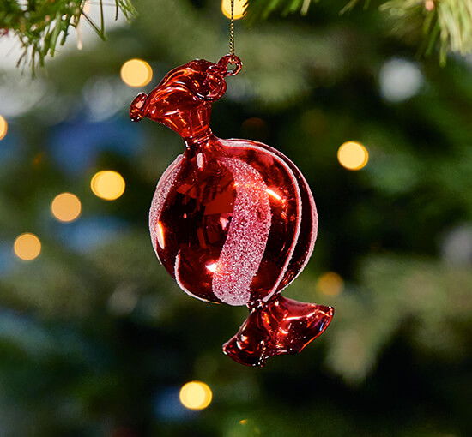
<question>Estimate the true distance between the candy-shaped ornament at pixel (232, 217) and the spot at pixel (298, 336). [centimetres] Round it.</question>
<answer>7 cm</answer>
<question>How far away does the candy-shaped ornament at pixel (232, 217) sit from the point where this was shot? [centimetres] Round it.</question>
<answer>37 cm</answer>
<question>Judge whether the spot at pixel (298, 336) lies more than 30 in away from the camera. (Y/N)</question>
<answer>N</answer>
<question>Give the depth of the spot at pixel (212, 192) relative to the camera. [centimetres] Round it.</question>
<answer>37 cm</answer>
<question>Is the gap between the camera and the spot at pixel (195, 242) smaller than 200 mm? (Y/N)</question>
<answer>N</answer>
